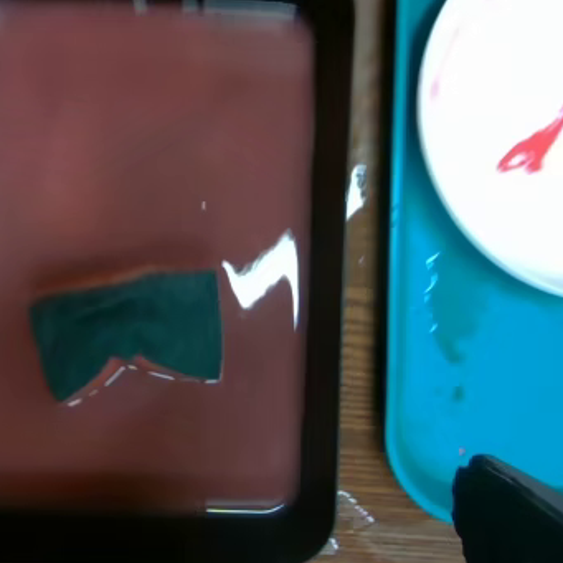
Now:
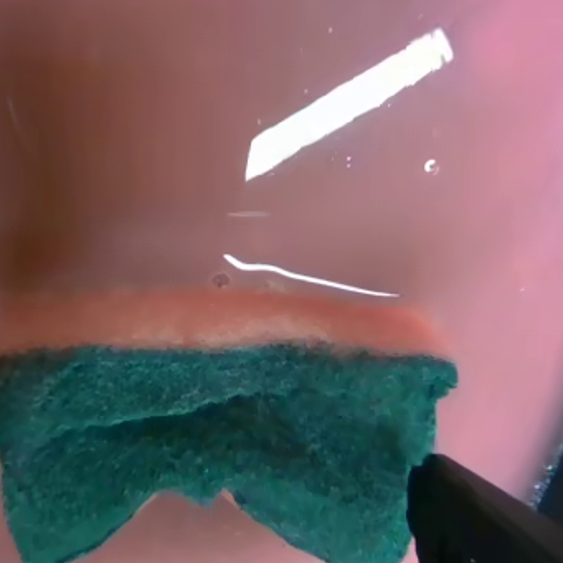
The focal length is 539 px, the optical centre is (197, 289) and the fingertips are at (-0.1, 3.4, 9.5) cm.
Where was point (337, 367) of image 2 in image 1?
[170, 279]
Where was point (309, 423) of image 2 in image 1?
[162, 302]
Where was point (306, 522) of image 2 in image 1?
[169, 349]
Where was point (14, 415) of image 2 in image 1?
[42, 322]
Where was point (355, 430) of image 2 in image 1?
[183, 303]
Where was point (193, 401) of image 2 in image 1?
[111, 301]
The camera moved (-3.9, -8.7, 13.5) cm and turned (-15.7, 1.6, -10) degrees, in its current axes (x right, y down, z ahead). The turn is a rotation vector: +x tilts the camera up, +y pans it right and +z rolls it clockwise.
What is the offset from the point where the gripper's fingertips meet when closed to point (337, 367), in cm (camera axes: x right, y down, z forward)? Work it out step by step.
Match in image 1: (170, 279)
Lens distortion: small
Without the rotation = (170, 279) rotated by (15.7, -1.6, 10) degrees = (169, 121)
Shift in y = 121 - 367 = -246 px
Pixels from centre = 121 - 289 = -168 px
Depth = (focal length * move down - pixels from centre * move ahead) / shift = (539 * (-8.7) - (-168) * 13.5) / (-246) = (-4689.3 - (-2268)) / (-246) = -2421.3 / (-246) = 9.8 cm
Right of the camera = (x - centre x) * depth / focal length = (337 - 197) * 9.8 / 539 = 2.5 cm
Down from the camera = (y - centre y) * depth / focal length = (367 - 289) * 9.8 / 539 = 1.4 cm
Offset = (right, down, depth) - fingertips = (2.5, 1.4, 9.8) - (-0.1, 3.4, 9.5) = (2.6, -2.0, 0.3) cm
Between the fingers? maybe
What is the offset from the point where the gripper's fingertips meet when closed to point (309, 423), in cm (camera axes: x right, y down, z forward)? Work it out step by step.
Match in image 1: (162, 302)
Lens distortion: small
Without the rotation = (162, 302) rotated by (15.7, -1.6, 10) degrees = (157, 144)
Shift in y = 144 - 423 = -279 px
Pixels from centre = 144 - 289 = -145 px
Depth = (focal length * move down - pixels from centre * move ahead) / shift = (539 * (-8.7) - (-145) * 13.5) / (-279) = (-4689.3 - (-1957.5)) / (-279) = -2731.8 / (-279) = 9.8 cm
Right of the camera = (x - centre x) * depth / focal length = (309 - 197) * 9.8 / 539 = 2.0 cm
Down from the camera = (y - centre y) * depth / focal length = (423 - 289) * 9.8 / 539 = 2.4 cm
Offset = (right, down, depth) - fingertips = (2.0, 2.4, 9.8) - (-0.1, 3.4, 9.5) = (2.1, -1.0, 0.3) cm
Between the fingers? maybe
